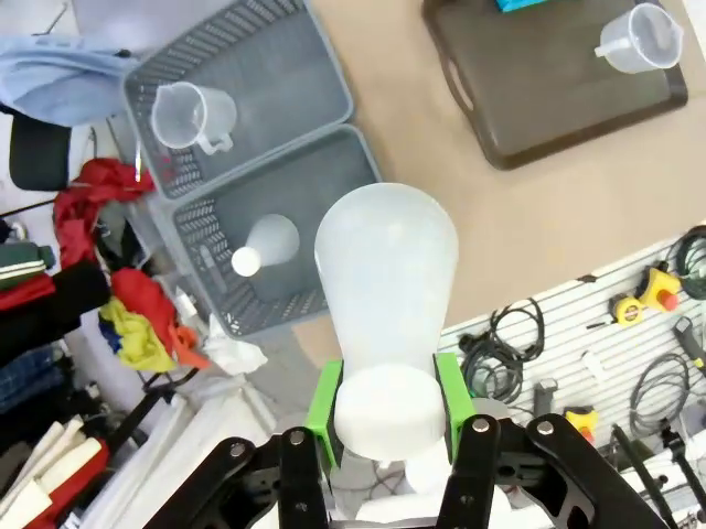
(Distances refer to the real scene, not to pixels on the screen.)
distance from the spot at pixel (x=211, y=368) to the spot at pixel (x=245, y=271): 1.54 m
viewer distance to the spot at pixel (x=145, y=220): 1.53 m
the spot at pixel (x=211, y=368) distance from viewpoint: 1.87 m
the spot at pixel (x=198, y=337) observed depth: 1.63 m
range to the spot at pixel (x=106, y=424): 2.06 m
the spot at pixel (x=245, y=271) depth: 0.53 m
